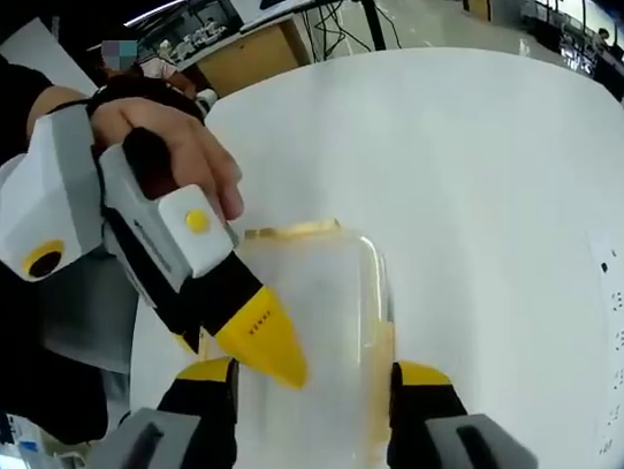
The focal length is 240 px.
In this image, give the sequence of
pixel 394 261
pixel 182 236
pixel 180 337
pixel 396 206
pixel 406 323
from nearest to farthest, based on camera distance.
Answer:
pixel 182 236, pixel 180 337, pixel 406 323, pixel 394 261, pixel 396 206

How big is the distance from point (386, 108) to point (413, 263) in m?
0.217

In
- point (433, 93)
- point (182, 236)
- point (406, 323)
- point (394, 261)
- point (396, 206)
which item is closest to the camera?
point (182, 236)

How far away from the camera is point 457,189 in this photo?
0.199m

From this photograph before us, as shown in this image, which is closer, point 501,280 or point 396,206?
point 501,280

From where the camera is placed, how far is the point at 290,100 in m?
0.370

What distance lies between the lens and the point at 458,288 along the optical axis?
16.1cm

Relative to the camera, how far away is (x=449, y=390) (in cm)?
5.9

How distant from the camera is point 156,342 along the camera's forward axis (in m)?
0.231

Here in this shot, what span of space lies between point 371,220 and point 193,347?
17.6 cm

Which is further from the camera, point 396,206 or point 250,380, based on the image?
point 396,206

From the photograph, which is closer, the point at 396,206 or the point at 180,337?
the point at 180,337

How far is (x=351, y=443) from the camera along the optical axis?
13.0 centimetres

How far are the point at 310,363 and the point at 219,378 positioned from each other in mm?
109

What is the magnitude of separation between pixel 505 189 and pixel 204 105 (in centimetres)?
115.6

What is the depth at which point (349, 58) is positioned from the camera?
0.401 m

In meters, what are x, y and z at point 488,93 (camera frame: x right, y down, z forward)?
(0.264, -0.215, 0.245)

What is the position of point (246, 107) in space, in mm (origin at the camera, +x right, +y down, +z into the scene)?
(-126, -248, 415)

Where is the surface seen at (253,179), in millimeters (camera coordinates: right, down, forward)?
(-73, -70, 296)

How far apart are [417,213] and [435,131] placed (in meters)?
0.120

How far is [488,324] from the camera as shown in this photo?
139 millimetres

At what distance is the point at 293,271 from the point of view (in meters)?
0.216

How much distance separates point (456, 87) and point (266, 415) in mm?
470
